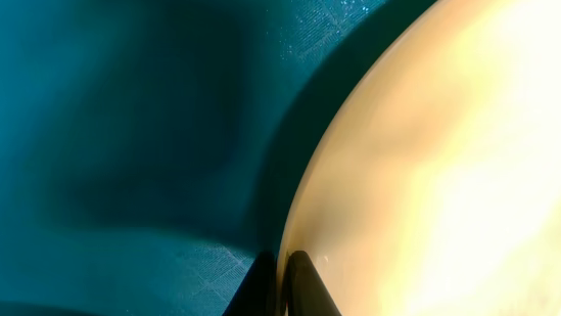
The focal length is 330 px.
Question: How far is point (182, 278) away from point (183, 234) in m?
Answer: 0.016 m

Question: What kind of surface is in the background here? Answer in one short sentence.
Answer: It is a scratched teal-blue surface with dark shadows on it.

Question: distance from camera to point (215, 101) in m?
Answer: 0.085 m

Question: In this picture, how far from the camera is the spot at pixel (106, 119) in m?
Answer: 0.083 m

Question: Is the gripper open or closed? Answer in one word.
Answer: Closed

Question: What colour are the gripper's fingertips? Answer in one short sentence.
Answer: The gripper's fingertips are black.

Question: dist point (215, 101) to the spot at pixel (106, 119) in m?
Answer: 0.027 m

